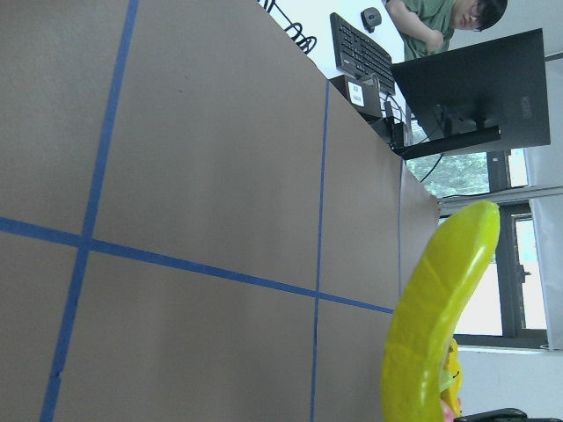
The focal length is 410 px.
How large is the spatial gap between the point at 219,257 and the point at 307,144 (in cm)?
28.0

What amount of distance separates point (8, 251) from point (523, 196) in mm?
1322

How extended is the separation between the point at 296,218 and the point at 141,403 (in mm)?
333

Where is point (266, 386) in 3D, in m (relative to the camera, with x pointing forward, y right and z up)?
(0.516, -0.018, -0.220)

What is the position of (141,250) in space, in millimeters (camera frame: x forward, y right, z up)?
(381, -131, -35)

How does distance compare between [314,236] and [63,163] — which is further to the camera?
[314,236]

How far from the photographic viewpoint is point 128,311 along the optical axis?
1.195 ft

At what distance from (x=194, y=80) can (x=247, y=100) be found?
0.313ft

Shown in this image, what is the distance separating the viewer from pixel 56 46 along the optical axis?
33.5cm

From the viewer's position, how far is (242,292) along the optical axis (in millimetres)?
496

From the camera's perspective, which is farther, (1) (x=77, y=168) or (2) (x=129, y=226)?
(2) (x=129, y=226)

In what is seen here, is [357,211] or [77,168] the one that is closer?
[77,168]

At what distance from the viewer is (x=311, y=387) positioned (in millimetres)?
605

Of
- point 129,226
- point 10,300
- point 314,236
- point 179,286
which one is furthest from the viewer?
point 314,236

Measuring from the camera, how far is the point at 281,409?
535 millimetres

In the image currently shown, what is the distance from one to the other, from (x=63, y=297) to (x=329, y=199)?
47.8 cm

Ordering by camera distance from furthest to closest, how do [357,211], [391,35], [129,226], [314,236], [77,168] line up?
[391,35] → [357,211] → [314,236] → [129,226] → [77,168]

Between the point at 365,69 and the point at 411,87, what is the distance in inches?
8.08

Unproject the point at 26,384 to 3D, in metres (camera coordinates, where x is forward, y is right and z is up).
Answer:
(0.290, -0.182, -0.123)

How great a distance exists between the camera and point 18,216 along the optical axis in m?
0.297

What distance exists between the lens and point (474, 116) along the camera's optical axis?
1.110m

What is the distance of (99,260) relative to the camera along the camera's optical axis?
1.136 feet

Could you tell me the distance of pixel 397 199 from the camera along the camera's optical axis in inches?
40.17
